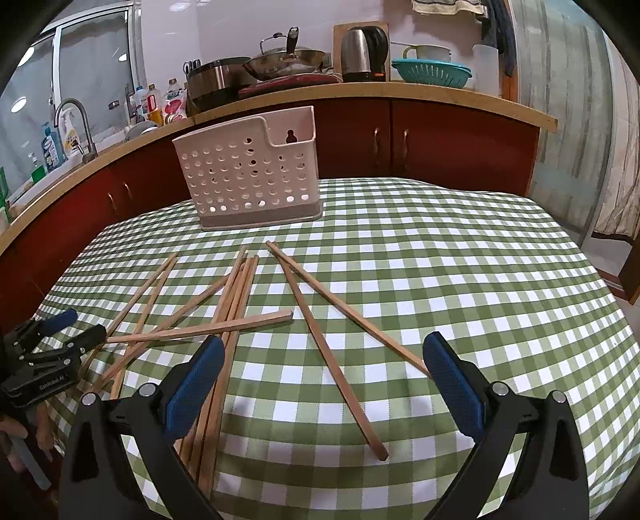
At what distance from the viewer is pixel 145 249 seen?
0.32 metres

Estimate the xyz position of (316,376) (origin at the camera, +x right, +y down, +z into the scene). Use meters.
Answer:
(-0.004, 0.073, 0.158)

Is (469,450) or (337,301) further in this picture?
(337,301)

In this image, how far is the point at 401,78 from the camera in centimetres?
71.5

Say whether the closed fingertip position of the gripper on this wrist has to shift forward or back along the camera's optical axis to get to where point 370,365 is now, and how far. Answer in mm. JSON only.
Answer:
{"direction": "forward", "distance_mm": 30}

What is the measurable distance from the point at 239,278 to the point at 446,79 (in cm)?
85.2

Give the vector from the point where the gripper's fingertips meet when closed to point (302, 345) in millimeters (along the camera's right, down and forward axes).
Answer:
(-16, 21, 49)

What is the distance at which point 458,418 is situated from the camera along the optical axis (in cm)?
6.9

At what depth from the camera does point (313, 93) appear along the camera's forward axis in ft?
1.66

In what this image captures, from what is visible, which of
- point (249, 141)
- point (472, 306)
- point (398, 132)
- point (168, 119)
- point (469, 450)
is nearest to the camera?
point (469, 450)

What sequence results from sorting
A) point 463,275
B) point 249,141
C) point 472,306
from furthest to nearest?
point 249,141
point 463,275
point 472,306

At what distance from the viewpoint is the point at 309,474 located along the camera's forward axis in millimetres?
106

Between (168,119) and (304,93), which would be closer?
(304,93)

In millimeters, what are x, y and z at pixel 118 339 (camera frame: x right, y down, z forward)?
(-209, 72, 179)

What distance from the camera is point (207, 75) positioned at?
2.236 ft

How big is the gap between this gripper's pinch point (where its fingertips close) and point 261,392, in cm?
6.7

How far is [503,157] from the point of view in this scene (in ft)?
1.35

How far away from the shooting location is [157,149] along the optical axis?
24.78 inches

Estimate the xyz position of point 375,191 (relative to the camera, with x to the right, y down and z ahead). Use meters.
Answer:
(0.086, -0.126, 0.375)

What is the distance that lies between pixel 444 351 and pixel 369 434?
7.2 cm

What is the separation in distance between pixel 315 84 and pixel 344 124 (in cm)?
32.0

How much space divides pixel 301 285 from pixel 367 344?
86 millimetres

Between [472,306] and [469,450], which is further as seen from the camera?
[472,306]

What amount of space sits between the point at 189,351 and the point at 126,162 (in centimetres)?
74.9

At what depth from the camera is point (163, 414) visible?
5.8 centimetres

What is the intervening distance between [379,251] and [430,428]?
0.597 feet

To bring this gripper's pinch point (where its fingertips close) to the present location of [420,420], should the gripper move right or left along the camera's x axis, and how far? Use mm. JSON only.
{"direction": "right", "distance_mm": 59}
